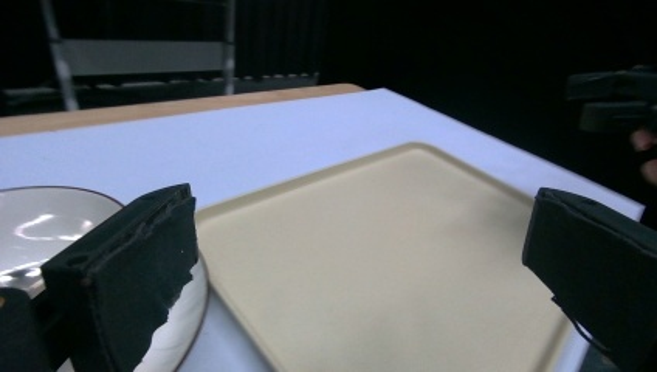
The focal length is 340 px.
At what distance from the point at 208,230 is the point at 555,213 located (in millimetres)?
260

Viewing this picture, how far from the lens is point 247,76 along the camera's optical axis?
98.08 inches

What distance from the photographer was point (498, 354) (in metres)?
0.237

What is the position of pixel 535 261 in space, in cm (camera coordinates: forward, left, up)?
(8.6, -5.3, -1.9)

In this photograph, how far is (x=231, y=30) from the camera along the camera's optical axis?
1730 mm

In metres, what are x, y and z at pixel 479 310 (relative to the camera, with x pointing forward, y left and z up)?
(0.267, -0.121, -0.099)

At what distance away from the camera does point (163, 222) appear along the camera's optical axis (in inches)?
2.89

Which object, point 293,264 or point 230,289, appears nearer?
point 230,289

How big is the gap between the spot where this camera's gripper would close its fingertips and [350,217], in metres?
0.227

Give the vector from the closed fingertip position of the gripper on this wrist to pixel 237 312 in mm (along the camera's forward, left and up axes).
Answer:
(105, 69, -74)

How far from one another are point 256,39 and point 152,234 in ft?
8.448

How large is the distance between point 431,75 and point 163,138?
3.308 feet

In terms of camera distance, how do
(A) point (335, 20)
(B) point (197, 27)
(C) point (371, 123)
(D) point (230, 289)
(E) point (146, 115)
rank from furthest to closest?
(B) point (197, 27)
(A) point (335, 20)
(C) point (371, 123)
(E) point (146, 115)
(D) point (230, 289)

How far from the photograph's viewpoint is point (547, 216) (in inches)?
3.22

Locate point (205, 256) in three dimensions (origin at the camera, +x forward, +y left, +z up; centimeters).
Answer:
(26.2, 9.6, -5.5)

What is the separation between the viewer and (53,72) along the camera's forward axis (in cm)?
150.4

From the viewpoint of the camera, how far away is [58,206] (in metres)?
0.195

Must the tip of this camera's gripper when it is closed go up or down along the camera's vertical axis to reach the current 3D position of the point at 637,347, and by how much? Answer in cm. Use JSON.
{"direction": "down", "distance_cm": 2.2}

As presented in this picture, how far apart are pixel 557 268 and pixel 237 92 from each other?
2.456 metres

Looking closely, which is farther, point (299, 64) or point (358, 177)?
point (299, 64)

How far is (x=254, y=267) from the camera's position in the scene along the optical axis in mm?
262

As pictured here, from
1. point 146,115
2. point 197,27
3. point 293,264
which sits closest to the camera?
point 293,264

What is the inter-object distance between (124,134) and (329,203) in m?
0.259

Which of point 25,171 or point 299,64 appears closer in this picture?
point 25,171

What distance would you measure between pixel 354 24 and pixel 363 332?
1.425 meters

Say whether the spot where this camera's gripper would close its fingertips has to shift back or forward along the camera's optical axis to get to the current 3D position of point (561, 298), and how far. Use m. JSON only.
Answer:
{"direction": "back", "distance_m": 0.036}

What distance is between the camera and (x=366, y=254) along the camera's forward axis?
0.976 feet
